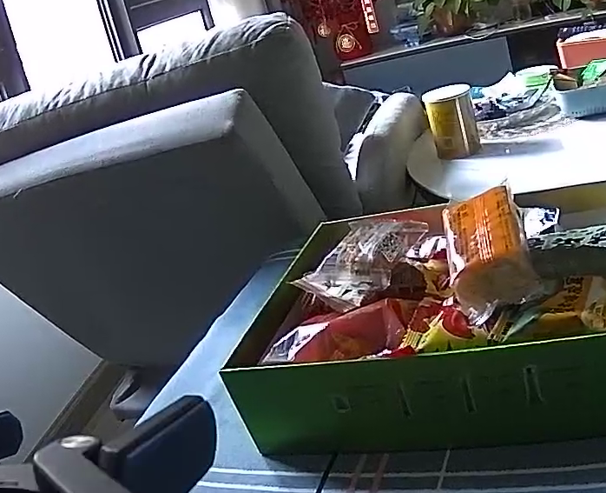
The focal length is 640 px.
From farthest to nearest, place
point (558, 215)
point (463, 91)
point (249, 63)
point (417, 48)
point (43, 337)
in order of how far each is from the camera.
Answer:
point (417, 48)
point (43, 337)
point (463, 91)
point (249, 63)
point (558, 215)

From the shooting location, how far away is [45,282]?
91.8 centimetres

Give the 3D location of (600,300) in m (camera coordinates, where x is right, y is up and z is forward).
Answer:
(0.150, -0.028, 0.303)

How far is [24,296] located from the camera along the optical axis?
0.958 m

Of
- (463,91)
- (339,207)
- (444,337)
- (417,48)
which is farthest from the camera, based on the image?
(417,48)

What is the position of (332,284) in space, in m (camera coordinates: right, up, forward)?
(0.018, -0.024, 0.413)

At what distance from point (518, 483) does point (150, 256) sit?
2.055 ft

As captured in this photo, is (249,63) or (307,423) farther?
(249,63)

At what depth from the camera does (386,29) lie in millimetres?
2491

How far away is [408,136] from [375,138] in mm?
122

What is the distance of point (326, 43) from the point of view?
8.216ft

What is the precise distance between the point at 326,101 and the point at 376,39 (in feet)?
5.927

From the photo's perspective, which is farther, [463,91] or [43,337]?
[43,337]

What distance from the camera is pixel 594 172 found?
0.845 meters

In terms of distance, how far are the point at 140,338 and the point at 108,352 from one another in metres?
0.111

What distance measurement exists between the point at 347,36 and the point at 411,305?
226.4cm

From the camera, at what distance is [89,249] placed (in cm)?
84.1

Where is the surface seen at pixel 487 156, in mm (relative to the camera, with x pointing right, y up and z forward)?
(308, 153, 1048)

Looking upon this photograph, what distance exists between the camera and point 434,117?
1067 mm

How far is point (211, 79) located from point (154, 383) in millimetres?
631

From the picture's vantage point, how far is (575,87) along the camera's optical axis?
43.36 inches

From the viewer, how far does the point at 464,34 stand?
2364mm

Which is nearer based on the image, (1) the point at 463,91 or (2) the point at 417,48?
(1) the point at 463,91
